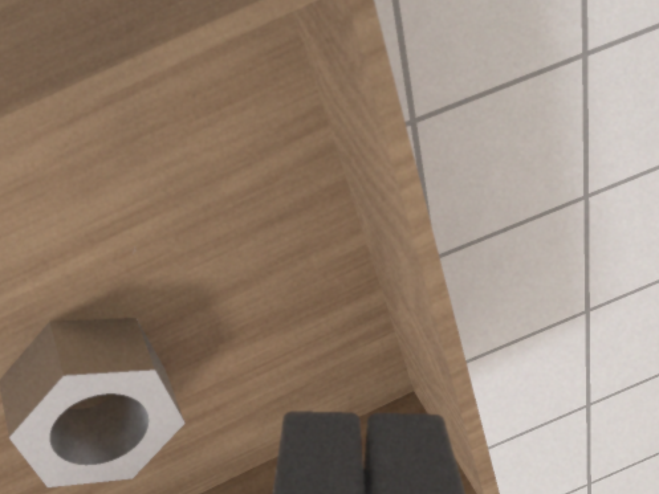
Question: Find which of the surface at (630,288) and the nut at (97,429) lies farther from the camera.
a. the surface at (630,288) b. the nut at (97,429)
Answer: a.

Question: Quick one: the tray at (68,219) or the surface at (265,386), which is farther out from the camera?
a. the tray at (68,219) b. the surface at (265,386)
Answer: b.

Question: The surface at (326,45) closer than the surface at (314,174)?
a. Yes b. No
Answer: a.

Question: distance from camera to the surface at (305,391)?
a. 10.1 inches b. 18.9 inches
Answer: a.

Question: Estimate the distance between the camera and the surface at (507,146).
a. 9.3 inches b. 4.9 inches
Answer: a.

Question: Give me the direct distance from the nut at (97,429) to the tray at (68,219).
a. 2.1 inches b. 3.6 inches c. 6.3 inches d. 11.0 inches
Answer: a.

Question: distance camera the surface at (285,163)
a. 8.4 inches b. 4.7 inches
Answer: a.

